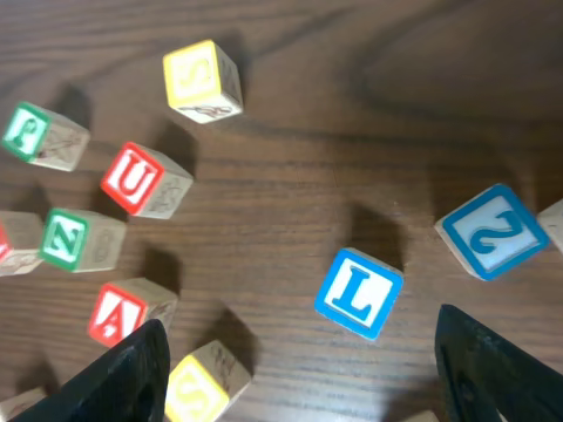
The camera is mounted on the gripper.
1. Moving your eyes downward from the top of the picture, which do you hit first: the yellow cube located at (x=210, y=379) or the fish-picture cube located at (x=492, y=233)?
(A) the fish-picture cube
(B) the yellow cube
(A)
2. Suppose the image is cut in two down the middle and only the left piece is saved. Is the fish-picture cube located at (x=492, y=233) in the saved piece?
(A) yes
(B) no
(B)
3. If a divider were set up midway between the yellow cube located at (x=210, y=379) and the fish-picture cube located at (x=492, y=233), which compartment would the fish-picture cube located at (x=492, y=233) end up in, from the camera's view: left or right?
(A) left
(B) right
(B)
